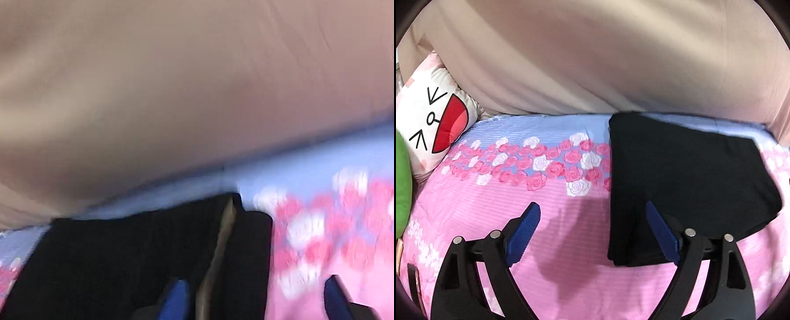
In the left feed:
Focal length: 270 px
### Is it the case that the pants at x=112, y=271 is closer to the camera than the grey inner strip at x=216, y=266? Reply YES or NO.
NO

### The spot at x=290, y=181 or the spot at x=215, y=77: which one is farther away from the camera? Reply in plain English.
It would be the spot at x=290, y=181.

### The spot at x=212, y=87 to the grey inner strip at x=216, y=266, how far? Reply in plain English.
They're about 5.9 inches apart.

### Can you estimate how far the pants at x=112, y=271 is from the spot at x=156, y=94? Reply in plain English.
Around 6.0 inches.

### Tell me the distance from the viewpoint to the spot at x=86, y=58. Reply in plain English.
8.5 inches.

### So how far away from us is the spot at x=212, y=87 in this picture? Reply in plain English.
It's 9.2 inches away.

